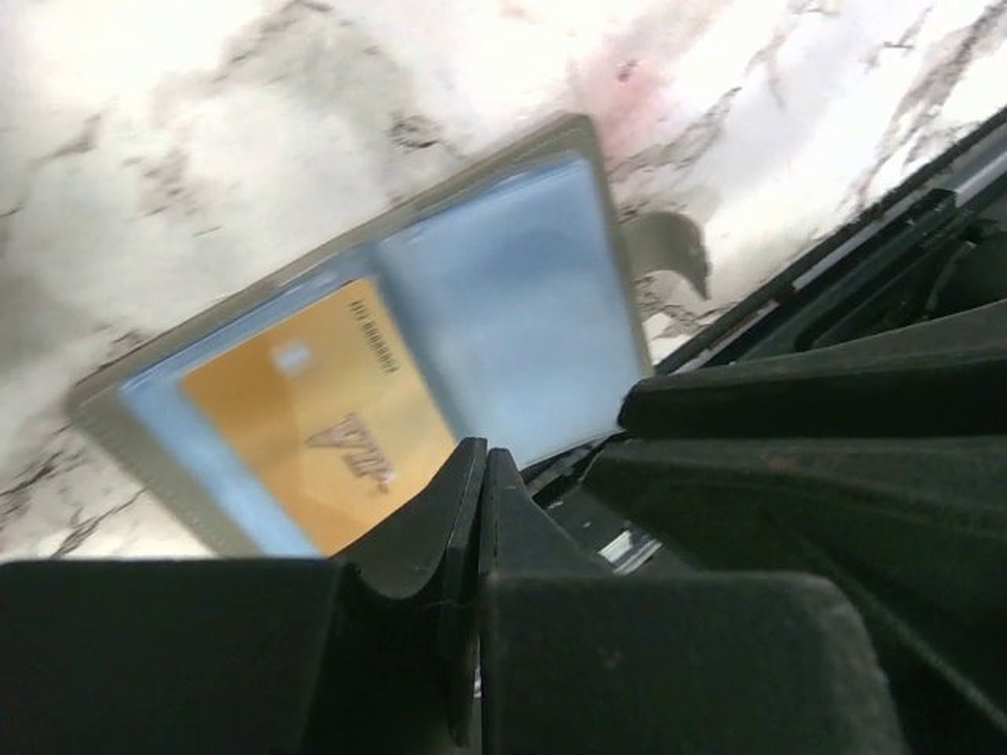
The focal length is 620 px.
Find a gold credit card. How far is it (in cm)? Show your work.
Pixel: (323, 405)
Edge pixels: (249, 469), (420, 374)
Apparent span = √((420 - 249)² + (469 - 374)²) = 196 px
Actual span ≈ 5.4 cm
Distance from the camera = focal length · actual span / apparent span = 620 · 5.4 / 196 = 17.1 cm
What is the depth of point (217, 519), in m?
0.177
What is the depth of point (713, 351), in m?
0.263
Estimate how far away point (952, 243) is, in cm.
29.2
